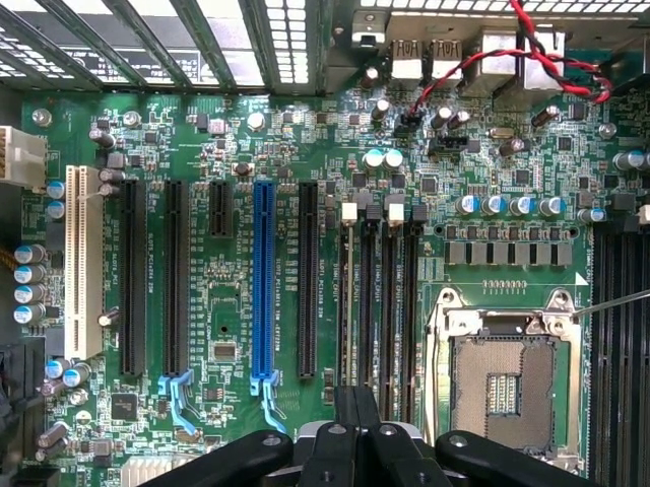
whether the surface at (154, 21) is farther from the viewer than the processor socket at (504, 380) -> Nope
Depth to the surface at (571, 374), please. A rough figure will do. -> Roughly 0.20 m
Let me know the depth of the surface at (43, 207). A rough figure will do. -> Roughly 0.19 m
Need depth of the surface at (62, 125) from the camera. A rough figure will do. -> Roughly 0.19 m
